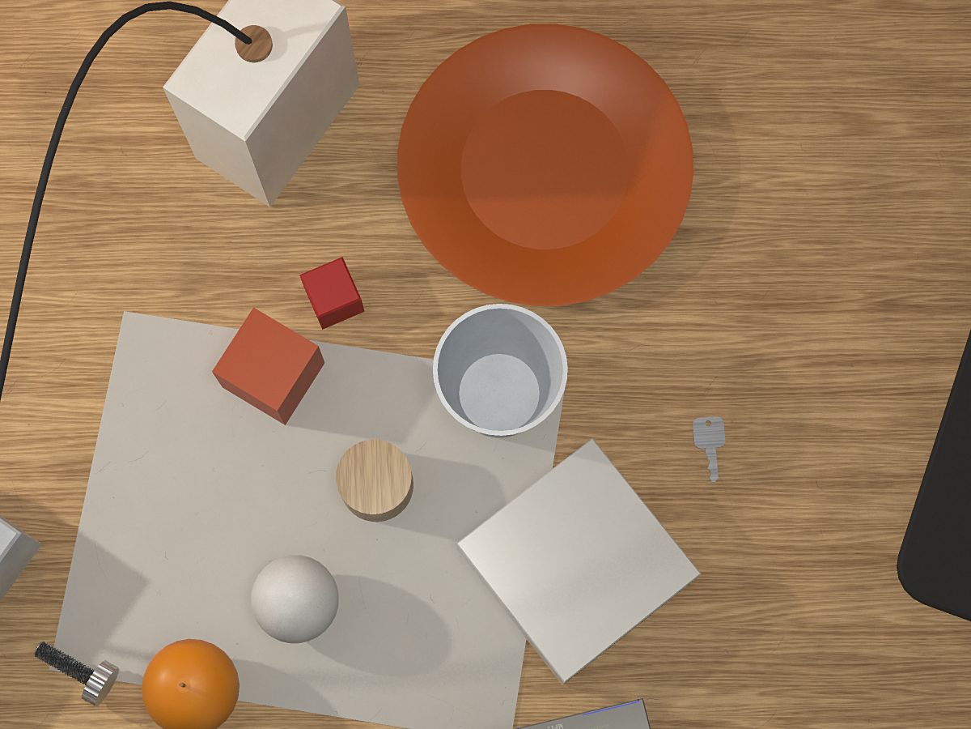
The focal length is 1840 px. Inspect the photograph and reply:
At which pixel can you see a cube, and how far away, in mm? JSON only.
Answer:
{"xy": [269, 366], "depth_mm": 1204}

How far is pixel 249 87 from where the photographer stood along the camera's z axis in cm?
115.3

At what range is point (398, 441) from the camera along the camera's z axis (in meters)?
1.244

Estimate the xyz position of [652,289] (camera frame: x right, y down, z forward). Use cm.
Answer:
(11.5, -5.2, 126.9)

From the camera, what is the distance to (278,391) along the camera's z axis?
3.938 ft

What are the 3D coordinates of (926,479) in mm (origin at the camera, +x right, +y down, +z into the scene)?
(295, 77, 1232)

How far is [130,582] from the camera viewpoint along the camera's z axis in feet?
4.014

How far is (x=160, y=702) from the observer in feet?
3.788

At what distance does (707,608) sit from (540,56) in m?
0.400

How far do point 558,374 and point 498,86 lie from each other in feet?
0.759

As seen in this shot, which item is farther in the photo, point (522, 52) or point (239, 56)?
point (522, 52)

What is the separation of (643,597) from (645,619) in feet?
0.085

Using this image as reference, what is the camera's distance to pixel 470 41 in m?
1.309

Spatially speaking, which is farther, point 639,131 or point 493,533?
point 639,131

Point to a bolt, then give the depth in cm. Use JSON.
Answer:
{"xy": [81, 672], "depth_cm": 119.2}

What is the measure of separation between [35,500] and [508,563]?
0.323m

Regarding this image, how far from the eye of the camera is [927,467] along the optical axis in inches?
48.61

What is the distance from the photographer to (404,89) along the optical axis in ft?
4.269
